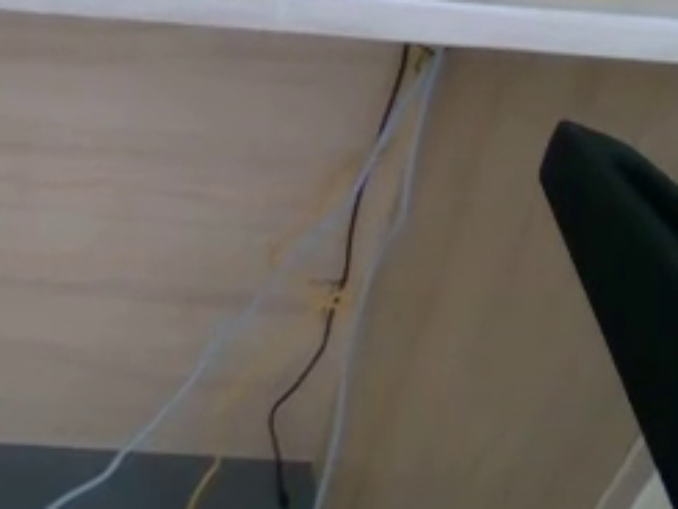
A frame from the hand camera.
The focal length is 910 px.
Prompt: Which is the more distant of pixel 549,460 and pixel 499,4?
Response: pixel 549,460

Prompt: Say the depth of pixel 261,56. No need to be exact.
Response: 86cm

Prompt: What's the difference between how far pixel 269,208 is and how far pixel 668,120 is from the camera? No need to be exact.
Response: 42cm

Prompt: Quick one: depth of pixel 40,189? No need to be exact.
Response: 93cm

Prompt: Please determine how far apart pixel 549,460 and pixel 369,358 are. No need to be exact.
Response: 39cm

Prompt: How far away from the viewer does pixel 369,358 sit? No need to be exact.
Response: 106cm

